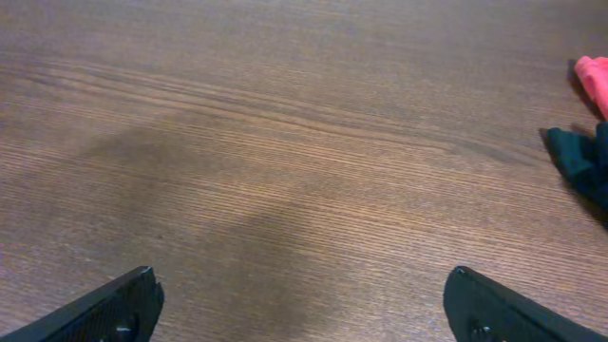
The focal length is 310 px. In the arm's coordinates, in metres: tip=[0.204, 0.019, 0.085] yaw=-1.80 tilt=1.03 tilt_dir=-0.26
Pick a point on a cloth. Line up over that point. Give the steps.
Cloth: at (592, 67)
Going straight down, the gripper lands at: (292, 327)
Offset right in the image ≈ 0.280 m
Offset up in the image ≈ 0.225 m
Image right, in the arm's axes = (cos(yaw), sin(yaw)) = (cos(-1.80), sin(-1.80)) = (-0.227, -0.974)
Image up, in the arm's axes = (-sin(yaw), cos(yaw)) = (0.974, -0.227)
Move = offset right × image right + offset up × image up = 0.280 × (-0.227, -0.974) + 0.225 × (0.974, -0.227) = (0.156, -0.324) m
Goal = tip + move = (0.204, 0.019) + (0.156, -0.324) = (0.360, -0.305) m
Length of the move = √(0.156² + (-0.324)²) = 0.360 m
Lined up before the move (within 0.02 m)? 0.360 ≥ 0.02, so no
